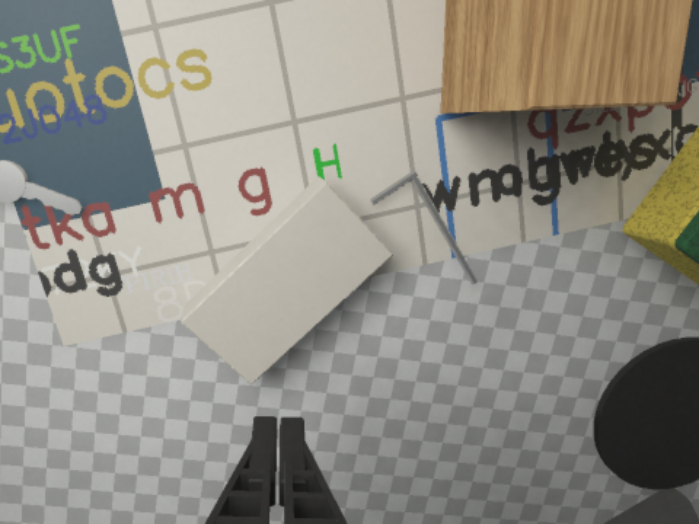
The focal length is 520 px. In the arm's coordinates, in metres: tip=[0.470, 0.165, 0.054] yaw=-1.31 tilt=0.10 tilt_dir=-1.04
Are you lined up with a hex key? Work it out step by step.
Hex key: at (433, 213)
Spot straight below the gripper: (261, 318)
Gap right in the image ≈ 0.082 m
Gap up in the image ≈ 0.044 m
Image right, in the arm's axes = (cos(yaw), sin(yaw)) = (cos(-1.31), sin(-1.31)) = (0.258, -0.966)
Image up, in the arm's axes = (-sin(yaw), cos(yaw)) = (0.966, 0.258)
Move = gap right × image right + gap up × image up = 0.082 × (0.258, -0.966) + 0.044 × (0.966, 0.258) = (0.064, -0.068) m
Target = tip + move = (0.470, 0.165) + (0.064, -0.068) = (0.534, 0.097) m
Length of the move = √(0.064² + (-0.068)²) = 0.093 m
Lined up (within 0.02 m)? 0.093 ≥ 0.02, so no
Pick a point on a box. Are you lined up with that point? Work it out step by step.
Box: at (284, 281)
Spot straight below the gripper: (261, 318)
Gap right in the image ≈ 0.010 m
Gap up in the image ≈ 0.017 m
Image right, in the arm's axes = (cos(yaw), sin(yaw)) = (cos(-1.31), sin(-1.31)) = (0.258, -0.966)
Image up, in the arm's axes = (-sin(yaw), cos(yaw)) = (0.966, 0.258)
Move = gap right × image right + gap up × image up = 0.010 × (0.258, -0.966) + 0.017 × (0.966, 0.258) = (0.019, -0.005) m
Target = tip + move = (0.470, 0.165) + (0.019, -0.005) = (0.489, 0.160) m
Length of the move = √(0.019² + (-0.005)²) = 0.01965 m
Lined up (within 0.02 m)? 0.01965 < 0.02, so yes
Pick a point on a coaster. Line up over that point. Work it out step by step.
Coaster: at (672, 414)
Spot straight below the gripper: (261, 318)
Gap right in the image ≈ 0.227 m
Gap up in the image ≈ -0.068 m
Image right, in the arm's axes = (cos(yaw), sin(yaw)) = (cos(-1.31), sin(-1.31)) = (0.258, -0.966)
Image up, in the arm's axes = (-sin(yaw), cos(yaw)) = (0.966, 0.258)
Move = gap right × image right + gap up × image up = 0.227 × (0.258, -0.966) + (-0.068) × (0.966, 0.258) = (-0.007, -0.237) m
Target = tip + move = (0.470, 0.165) + (-0.007, -0.237) = (0.463, -0.072) m
Length of the move = √((-0.007)² + (-0.237)²) = 0.237 m
Lined up before moving (within 0.02 m)? 0.237 ≥ 0.02, so no
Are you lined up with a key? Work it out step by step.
Key: at (19, 188)
Spot straight below the gripper: (261, 318)
Gap right in the image ≈ -0.106 m
Gap up in the image ≈ 0.055 m
Image right, in the arm's axes = (cos(yaw), sin(yaw)) = (cos(-1.31), sin(-1.31)) = (0.258, -0.966)
Image up, in the arm's axes = (-sin(yaw), cos(yaw)) = (0.966, 0.258)
Move = gap right × image right + gap up × image up = -0.106 × (0.258, -0.966) + 0.055 × (0.966, 0.258) = (0.026, 0.117) m
Target = tip + move = (0.470, 0.165) + (0.026, 0.117) = (0.496, 0.282) m
Length of the move = √(0.026² + 0.117²) = 0.120 m
Lined up (within 0.02 m)? 0.120 ≥ 0.02, so no
